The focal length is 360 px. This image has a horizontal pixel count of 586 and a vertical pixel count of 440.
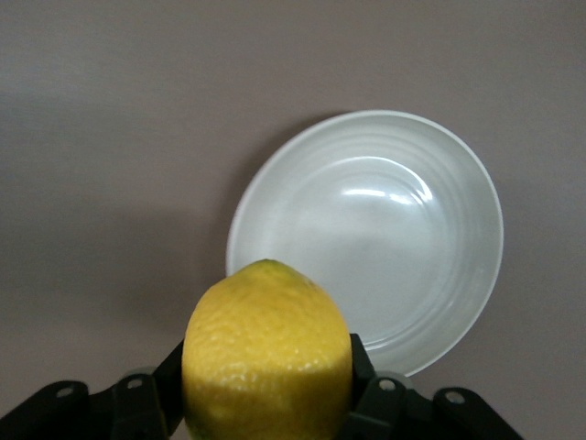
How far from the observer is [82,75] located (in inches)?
8.16

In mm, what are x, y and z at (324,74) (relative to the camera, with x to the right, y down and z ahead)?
(19, -98, 233)

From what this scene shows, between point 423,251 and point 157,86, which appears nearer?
point 157,86

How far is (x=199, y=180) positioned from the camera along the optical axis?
0.761 feet

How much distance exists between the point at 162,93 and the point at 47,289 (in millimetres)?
146

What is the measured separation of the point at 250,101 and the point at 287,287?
0.150 m

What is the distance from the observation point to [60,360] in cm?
23.9

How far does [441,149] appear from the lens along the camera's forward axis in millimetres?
241

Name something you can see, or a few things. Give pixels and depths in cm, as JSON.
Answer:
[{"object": "lemon", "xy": [266, 354], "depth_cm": 10.4}]

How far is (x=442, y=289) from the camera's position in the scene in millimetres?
277

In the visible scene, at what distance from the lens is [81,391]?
10.6cm

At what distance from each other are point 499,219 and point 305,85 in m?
0.165

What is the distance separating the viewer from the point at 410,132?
23.4 cm

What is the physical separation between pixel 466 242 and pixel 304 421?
21.1 cm

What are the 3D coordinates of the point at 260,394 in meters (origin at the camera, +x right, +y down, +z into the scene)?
(-0.010, 0.048, 0.100)

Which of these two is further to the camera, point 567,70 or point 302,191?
point 567,70

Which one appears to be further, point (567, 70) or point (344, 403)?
point (567, 70)

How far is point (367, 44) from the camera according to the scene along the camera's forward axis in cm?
23.4
